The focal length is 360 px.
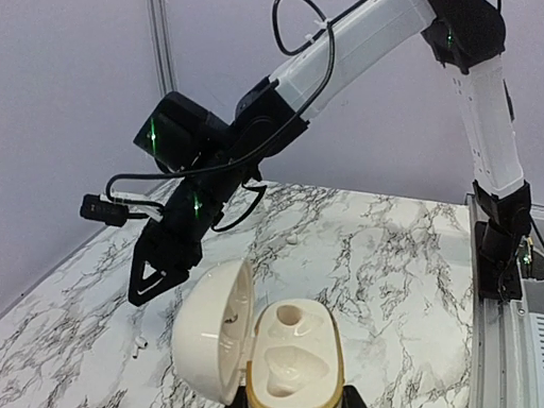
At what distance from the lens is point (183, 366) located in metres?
0.070

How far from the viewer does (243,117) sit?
0.335m

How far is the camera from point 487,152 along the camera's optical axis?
37.7 cm

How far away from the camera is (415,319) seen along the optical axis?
427 mm

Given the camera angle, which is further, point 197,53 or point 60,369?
point 197,53

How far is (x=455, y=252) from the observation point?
532 mm

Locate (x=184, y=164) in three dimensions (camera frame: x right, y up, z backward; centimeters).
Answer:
(-9.0, 4.1, -36.0)

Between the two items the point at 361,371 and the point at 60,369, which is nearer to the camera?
the point at 361,371

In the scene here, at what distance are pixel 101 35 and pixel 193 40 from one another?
0.742ft

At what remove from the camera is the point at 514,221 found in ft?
1.353

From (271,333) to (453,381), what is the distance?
14.03 inches

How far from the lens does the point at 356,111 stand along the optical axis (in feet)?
2.350

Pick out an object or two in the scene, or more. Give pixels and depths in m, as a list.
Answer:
- small white bud (140, 343): 0.435 m
- white charging case (291, 378): 0.078 m

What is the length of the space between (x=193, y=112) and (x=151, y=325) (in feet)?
0.994

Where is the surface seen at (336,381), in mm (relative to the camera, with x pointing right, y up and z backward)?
(14, -40, -74)

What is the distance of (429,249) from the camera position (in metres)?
0.546

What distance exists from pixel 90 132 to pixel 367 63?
60.4 centimetres

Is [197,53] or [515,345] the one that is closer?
[515,345]
